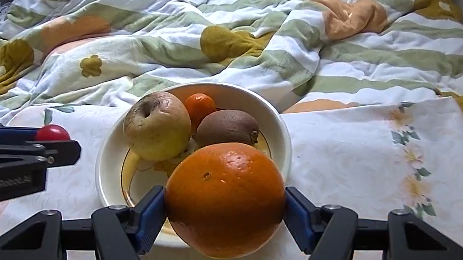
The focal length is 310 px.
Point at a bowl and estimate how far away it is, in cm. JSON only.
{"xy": [125, 177], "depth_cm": 32.0}
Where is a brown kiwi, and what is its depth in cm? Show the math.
Position in the image: (223, 126)
Edge pixels: (197, 128), (258, 126)
Apparent span = √((258 − 197)² + (128 − 126)²) = 61 px
Actual span ≈ 6.1 cm
Distance = focal length × actual span / apparent span = 310 × 6.1 / 61 = 31.0 cm
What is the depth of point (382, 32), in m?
0.75
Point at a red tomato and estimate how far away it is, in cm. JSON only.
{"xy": [53, 131], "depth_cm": 21.8}
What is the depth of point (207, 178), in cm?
11.8
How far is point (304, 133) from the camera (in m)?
0.34
